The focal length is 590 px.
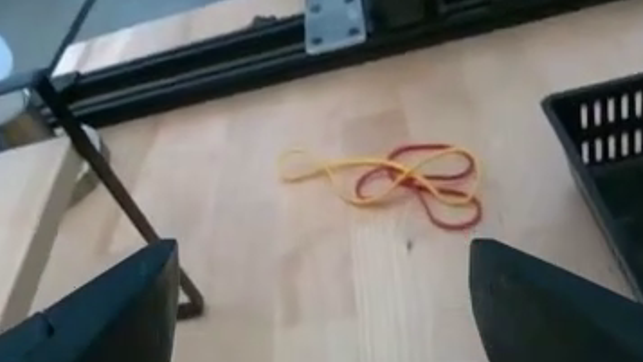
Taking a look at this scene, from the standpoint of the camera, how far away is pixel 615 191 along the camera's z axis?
1.111 ft

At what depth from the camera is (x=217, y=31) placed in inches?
22.92

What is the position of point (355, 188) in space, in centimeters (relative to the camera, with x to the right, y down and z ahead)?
(2.1, 0.4, 39.1)

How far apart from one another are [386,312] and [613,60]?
23.9cm

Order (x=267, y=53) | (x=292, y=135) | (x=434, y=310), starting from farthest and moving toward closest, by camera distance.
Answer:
1. (x=267, y=53)
2. (x=292, y=135)
3. (x=434, y=310)

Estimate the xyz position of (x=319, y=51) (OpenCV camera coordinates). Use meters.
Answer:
(-0.003, -0.106, 0.476)

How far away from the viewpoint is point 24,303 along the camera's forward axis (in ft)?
0.663

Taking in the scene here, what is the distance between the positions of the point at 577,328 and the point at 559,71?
375 mm

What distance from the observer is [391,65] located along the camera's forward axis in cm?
47.1

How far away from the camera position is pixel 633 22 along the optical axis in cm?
43.1

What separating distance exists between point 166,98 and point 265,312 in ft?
0.808

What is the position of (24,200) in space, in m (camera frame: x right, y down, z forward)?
(-0.123, 0.008, 0.231)

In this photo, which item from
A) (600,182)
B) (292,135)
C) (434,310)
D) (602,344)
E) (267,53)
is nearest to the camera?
(602,344)

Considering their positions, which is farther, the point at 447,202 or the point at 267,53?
the point at 267,53

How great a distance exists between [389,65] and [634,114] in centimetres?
18.9

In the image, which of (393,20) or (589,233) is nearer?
(589,233)

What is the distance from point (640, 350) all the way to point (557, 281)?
0.066 feet

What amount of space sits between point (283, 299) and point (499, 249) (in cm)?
25.4

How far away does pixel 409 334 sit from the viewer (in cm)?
31.1

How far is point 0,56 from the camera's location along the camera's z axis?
0.408 meters

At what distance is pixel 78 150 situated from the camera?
9.99 inches

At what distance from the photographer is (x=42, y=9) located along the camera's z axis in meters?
3.012

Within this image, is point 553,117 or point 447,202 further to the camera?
point 447,202
